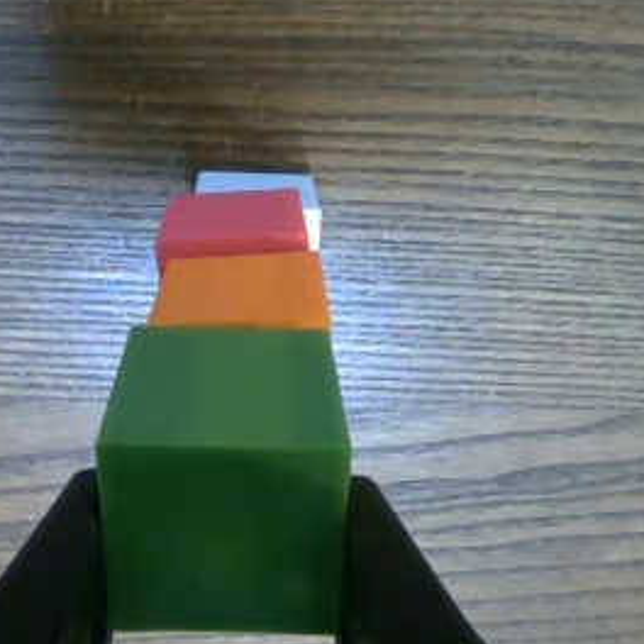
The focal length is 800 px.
For horizontal centring in the photo, must the red cube near x=220, y=223 travel left or right? Answer in JSON.
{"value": "right"}
Given a maximum jaw aperture of 2.2 in, is the green cube near x=220, y=450 too wide to be grasped between the jaws? Answer in JSON.
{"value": false}
Which direction in the image, down or up, should the orange cube near x=220, y=291 be moved toward the green cube near x=220, y=450? Answer in JSON.
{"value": "down"}
The green cube near x=220, y=450 is staying where it is; to get the orange cube near x=220, y=291 there, must it go farther from the camera or closer to it? Answer in JSON.
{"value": "closer"}
